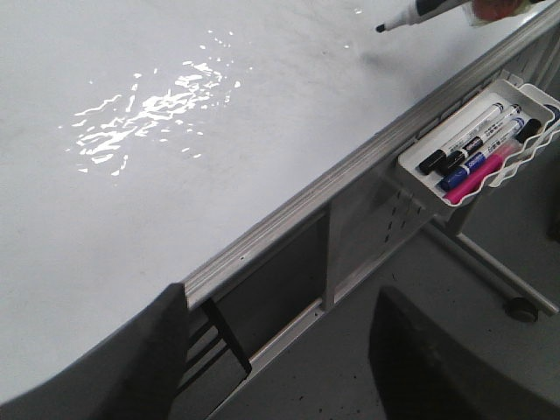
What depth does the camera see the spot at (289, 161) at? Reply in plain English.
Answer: About 11.8 inches.
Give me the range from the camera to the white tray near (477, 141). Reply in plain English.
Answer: Looks like 20.0 inches.
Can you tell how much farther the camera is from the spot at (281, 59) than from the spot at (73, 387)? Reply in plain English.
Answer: Estimated 8.7 inches.
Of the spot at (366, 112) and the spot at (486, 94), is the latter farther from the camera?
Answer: Yes.
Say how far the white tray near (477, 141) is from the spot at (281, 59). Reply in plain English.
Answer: Somewhere around 12.6 inches.
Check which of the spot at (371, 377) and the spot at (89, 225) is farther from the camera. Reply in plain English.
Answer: It's the spot at (371, 377).
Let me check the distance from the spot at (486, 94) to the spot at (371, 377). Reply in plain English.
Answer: Around 28.6 inches, point to point.
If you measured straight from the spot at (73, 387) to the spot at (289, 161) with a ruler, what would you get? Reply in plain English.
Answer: Roughly 9.5 inches.
